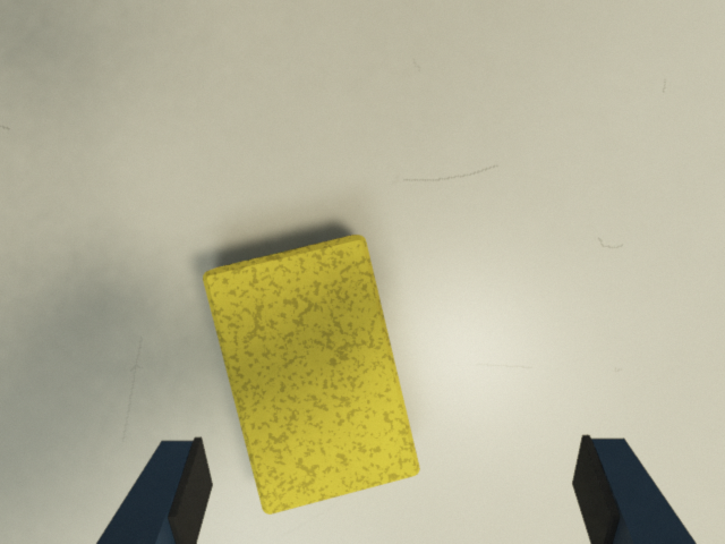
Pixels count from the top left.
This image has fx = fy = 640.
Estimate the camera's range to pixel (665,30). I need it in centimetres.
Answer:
Roughly 26.7cm
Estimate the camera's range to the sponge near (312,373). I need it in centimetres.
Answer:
Roughly 23.6cm
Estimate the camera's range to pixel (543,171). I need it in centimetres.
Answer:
Roughly 26.7cm
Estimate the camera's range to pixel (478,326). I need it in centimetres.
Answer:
Roughly 26.9cm
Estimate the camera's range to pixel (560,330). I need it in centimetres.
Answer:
Roughly 27.1cm
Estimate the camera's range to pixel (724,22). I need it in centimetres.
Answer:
Roughly 26.9cm
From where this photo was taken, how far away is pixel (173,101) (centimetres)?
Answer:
Roughly 25.4cm
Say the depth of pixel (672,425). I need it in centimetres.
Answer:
Roughly 27.8cm
